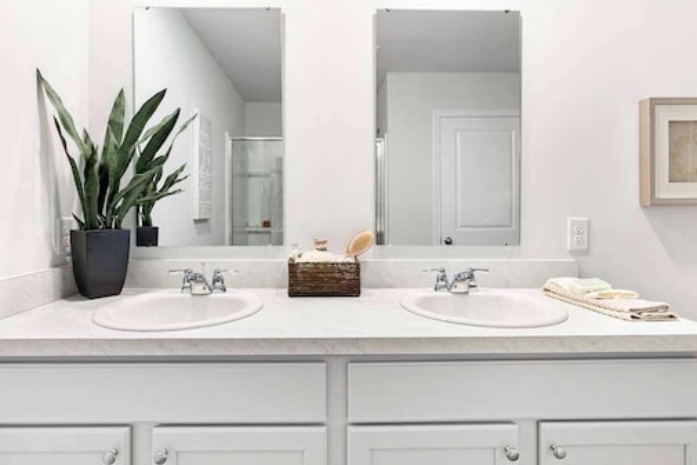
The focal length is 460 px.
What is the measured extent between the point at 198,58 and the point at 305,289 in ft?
3.12

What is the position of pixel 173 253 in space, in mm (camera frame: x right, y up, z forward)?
(-647, -76, 1677)

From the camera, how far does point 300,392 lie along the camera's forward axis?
107cm

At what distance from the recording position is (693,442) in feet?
3.64

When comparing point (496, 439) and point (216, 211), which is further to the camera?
point (216, 211)

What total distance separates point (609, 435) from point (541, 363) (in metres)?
0.23

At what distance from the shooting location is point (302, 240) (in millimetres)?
1703

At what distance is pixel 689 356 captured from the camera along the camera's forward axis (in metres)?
1.14

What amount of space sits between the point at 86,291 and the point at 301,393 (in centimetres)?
82

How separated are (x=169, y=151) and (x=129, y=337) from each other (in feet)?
2.57

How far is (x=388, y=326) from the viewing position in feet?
3.80

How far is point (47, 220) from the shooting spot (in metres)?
1.42

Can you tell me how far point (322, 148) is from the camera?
1.69 m

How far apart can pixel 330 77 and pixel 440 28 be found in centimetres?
45

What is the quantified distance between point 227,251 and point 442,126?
92 cm

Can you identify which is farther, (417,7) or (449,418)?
(417,7)

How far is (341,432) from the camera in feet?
3.58

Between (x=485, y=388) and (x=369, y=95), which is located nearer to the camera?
(x=485, y=388)

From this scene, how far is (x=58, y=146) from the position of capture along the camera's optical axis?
1470mm

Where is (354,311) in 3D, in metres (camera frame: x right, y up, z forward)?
(0.01, -0.23, 1.33)

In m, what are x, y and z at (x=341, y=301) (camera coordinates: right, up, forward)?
(-0.02, -0.22, 1.47)
